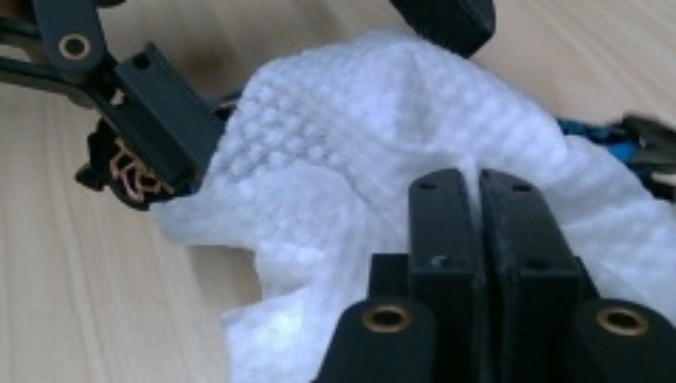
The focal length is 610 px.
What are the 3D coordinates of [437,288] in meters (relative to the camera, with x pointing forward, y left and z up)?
(0.074, -0.012, -0.012)

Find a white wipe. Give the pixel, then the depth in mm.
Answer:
(373, 142), 106 mm

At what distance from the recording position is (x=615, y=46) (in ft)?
0.668

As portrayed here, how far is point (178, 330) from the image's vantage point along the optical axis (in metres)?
0.176

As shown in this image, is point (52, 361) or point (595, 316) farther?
point (52, 361)

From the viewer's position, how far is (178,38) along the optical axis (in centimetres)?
26.4

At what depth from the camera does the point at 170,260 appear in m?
0.192

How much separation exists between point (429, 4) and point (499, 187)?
68mm

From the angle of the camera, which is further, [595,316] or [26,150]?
[26,150]

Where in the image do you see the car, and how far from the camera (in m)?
(635,142), 0.140 m

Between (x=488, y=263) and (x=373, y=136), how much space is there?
31 millimetres

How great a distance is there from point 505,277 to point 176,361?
0.120m

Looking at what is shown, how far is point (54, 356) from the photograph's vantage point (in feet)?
0.595

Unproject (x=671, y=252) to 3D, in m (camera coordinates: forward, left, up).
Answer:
(0.091, -0.053, -0.010)

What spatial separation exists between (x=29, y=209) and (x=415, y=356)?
193mm

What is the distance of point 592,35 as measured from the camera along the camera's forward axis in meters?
0.209

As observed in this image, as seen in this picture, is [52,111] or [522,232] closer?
[522,232]

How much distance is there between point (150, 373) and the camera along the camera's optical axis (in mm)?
171

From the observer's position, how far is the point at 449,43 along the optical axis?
0.151m
